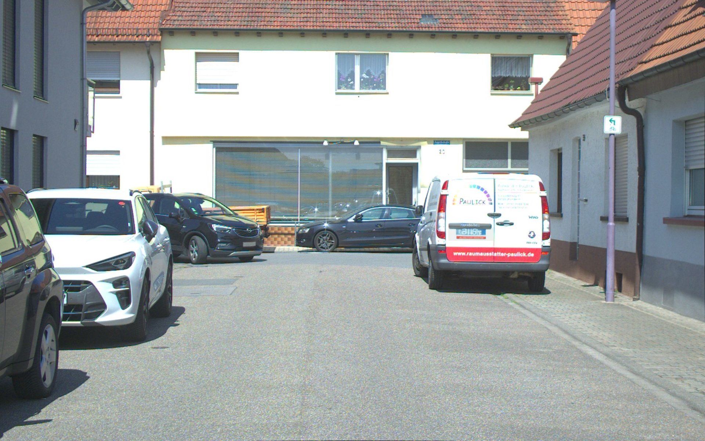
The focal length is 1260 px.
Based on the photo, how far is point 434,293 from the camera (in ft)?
63.9

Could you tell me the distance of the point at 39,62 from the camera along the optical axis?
70.9 ft

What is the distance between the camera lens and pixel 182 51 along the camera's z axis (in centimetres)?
3811

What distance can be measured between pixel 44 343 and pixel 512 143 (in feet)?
101

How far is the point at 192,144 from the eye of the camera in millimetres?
38302

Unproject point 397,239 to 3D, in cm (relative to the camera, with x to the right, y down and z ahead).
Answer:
(134, 64, 3545)

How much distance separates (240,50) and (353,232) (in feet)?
22.9

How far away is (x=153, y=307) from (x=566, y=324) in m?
5.35

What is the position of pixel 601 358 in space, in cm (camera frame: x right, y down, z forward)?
(248, 139, 1241)

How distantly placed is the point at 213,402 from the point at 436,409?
160 centimetres

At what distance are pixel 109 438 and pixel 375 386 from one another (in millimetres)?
2664

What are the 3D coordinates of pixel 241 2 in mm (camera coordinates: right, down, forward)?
(-3423, -6680, 39615)

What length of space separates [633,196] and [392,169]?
720 inches

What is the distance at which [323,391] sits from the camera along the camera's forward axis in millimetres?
9683

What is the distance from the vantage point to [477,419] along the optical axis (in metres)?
8.73

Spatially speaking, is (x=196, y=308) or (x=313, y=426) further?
(x=196, y=308)

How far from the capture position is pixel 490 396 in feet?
31.9

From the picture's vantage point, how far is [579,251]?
78.8 feet

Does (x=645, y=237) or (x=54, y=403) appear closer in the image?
(x=54, y=403)

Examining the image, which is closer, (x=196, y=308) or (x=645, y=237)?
(x=196, y=308)

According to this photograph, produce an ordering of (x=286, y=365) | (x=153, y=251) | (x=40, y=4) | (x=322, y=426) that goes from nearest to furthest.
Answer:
(x=322, y=426), (x=286, y=365), (x=153, y=251), (x=40, y=4)

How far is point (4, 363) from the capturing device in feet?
26.8

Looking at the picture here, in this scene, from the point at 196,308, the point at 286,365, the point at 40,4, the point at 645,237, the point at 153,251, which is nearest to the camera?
the point at 286,365
